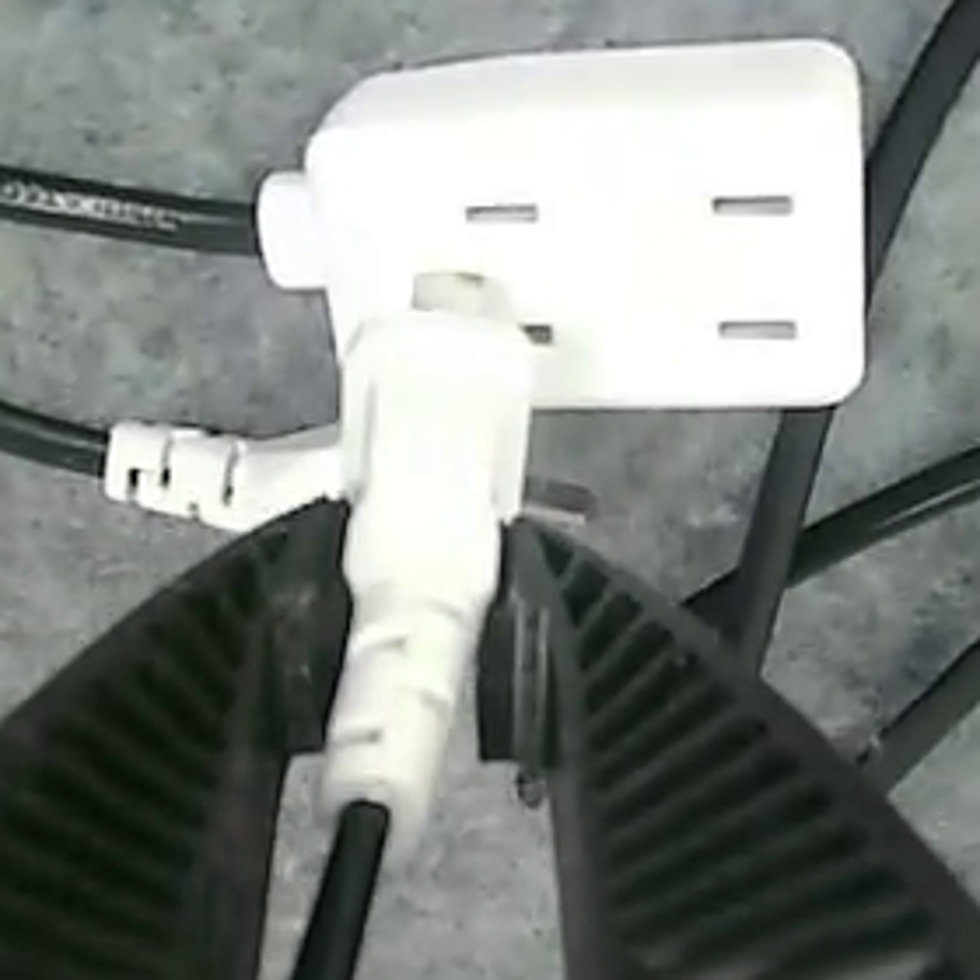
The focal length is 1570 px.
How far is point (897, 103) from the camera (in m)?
0.157
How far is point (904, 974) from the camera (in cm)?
8.4
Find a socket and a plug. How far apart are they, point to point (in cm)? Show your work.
Socket: pixel (589, 218), depth ≈ 14.6 cm
Plug: pixel (425, 484), depth ≈ 12.9 cm
Offset in the image plane ≈ 2.7 cm
Depth offset = 14.6 - 12.9 = 1.7 cm
Straight-line distance = √(offset in the image plane² + depth offset²) = √(2.7² + 1.7²) = 3.2 cm
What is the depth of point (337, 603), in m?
0.122
